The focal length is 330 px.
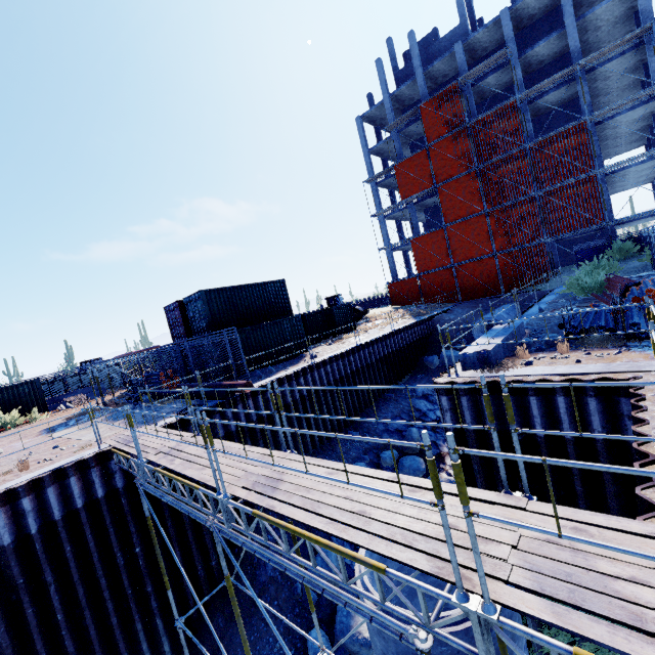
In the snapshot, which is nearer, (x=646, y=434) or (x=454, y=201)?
(x=646, y=434)

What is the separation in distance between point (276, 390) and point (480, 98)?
39.9m

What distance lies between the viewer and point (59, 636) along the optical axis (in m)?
8.61

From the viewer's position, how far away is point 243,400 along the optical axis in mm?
13492

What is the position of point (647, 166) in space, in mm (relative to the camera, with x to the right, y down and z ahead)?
(25391, -12797, 26000)

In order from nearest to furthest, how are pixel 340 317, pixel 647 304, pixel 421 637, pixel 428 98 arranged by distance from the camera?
pixel 421 637
pixel 647 304
pixel 340 317
pixel 428 98

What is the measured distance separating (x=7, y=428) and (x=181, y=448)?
19.6 metres

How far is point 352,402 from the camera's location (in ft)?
60.3

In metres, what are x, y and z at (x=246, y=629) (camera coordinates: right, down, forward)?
(-2.66, 9.91, 10.73)

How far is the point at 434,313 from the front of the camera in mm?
27719

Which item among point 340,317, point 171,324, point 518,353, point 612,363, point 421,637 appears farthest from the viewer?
point 340,317

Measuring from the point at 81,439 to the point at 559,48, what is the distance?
4344 cm

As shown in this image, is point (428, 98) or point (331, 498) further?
point (428, 98)

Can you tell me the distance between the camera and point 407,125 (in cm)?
3544

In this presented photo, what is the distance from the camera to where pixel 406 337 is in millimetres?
23375

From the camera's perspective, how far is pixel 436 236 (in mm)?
33594

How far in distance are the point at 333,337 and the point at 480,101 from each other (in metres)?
29.4

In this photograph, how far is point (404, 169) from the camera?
113 ft

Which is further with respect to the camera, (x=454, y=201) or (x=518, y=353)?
(x=454, y=201)

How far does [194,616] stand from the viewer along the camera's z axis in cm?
1095

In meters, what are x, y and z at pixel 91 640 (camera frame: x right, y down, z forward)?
(-6.49, 8.61, 9.02)

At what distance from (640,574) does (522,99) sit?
35.9 meters

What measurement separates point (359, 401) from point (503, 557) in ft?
52.5
